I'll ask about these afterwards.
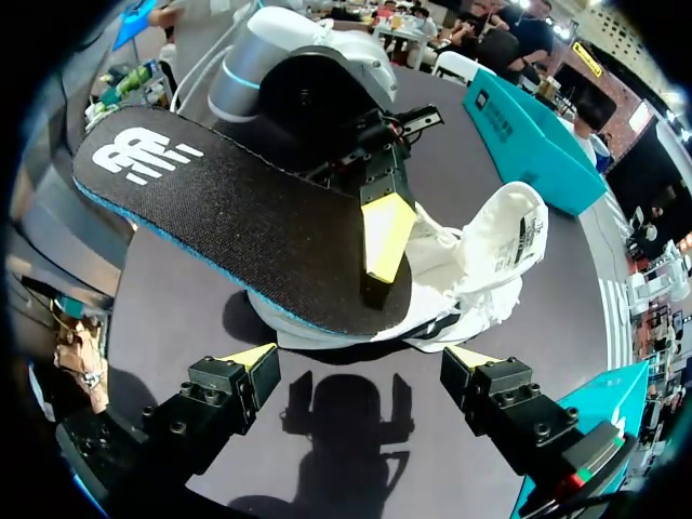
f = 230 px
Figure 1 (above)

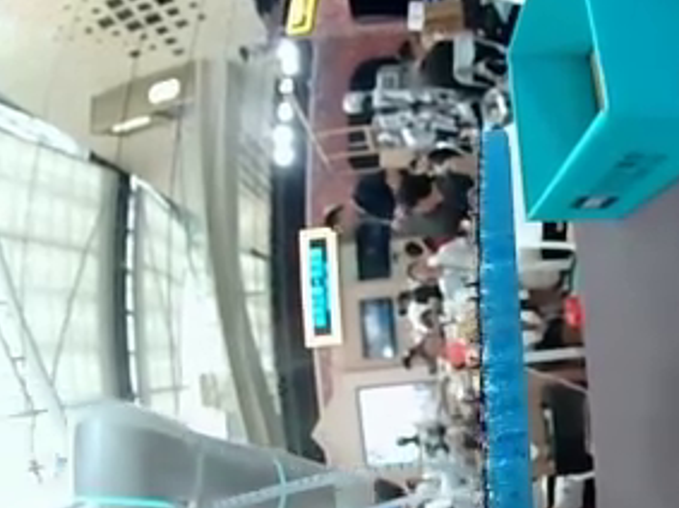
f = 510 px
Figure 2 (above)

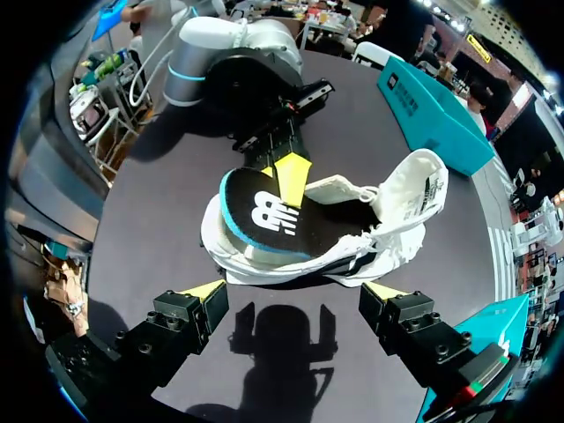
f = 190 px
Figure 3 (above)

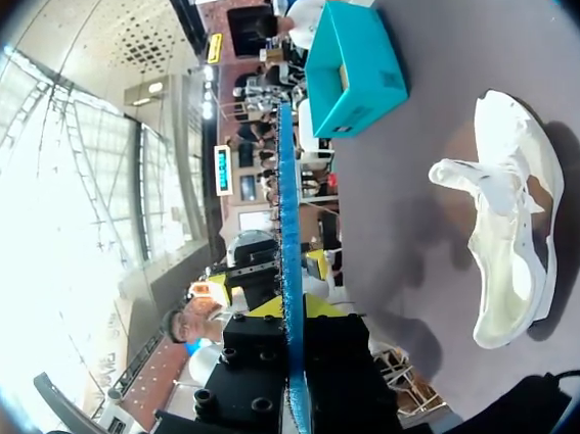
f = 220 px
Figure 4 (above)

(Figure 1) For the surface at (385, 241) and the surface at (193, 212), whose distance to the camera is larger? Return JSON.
{"answer": "surface at (385, 241)"}
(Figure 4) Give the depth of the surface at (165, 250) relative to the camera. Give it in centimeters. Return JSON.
{"answer_cm": 607.0}
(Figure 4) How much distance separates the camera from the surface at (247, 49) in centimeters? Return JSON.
{"answer_cm": 493.0}
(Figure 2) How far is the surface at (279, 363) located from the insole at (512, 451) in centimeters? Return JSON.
{"answer_cm": 756.0}
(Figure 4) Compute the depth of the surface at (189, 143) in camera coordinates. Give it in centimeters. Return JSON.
{"answer_cm": 624.8}
